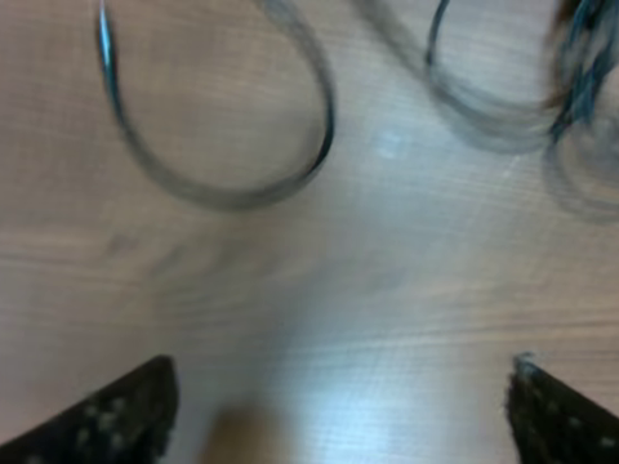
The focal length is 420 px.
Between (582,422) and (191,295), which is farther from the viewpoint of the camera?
(191,295)

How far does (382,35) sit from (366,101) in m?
0.040

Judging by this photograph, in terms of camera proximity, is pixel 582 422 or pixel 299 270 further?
pixel 299 270

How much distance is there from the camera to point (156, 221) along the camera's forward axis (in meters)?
0.274

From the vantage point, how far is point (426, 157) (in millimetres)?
258

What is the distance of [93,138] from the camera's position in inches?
10.59

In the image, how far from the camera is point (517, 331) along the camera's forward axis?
270mm

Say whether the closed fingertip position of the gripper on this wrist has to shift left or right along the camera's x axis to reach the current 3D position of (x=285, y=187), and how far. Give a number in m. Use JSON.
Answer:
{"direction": "left", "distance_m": 0.022}

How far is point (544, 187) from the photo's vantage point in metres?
0.256

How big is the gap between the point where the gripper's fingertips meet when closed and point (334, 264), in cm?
17.7

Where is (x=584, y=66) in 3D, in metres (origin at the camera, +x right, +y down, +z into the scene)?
(0.172, -0.104, 0.245)

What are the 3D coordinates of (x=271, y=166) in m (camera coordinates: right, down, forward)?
(-0.023, -0.041, 0.265)

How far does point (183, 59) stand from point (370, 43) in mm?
113

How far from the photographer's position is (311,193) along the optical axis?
26.6 cm

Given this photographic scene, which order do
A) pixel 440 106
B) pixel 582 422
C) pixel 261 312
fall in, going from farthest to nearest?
pixel 261 312 > pixel 440 106 > pixel 582 422

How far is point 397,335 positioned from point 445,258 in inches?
2.38

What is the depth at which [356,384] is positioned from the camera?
0.282 metres

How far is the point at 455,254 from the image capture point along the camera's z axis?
265 millimetres

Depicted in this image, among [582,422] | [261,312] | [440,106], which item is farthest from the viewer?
[261,312]

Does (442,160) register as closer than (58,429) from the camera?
No

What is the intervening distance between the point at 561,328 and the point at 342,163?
0.608ft

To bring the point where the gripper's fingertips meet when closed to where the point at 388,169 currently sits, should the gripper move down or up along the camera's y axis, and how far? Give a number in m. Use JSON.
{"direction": "up", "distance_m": 0.073}

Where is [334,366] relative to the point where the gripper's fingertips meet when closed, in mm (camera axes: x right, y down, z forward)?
(9, 57, 186)

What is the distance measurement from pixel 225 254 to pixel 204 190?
4.3cm

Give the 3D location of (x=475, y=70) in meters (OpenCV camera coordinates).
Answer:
(0.102, -0.100, 0.249)

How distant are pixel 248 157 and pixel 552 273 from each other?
0.212 m

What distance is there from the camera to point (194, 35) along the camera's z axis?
0.257 metres
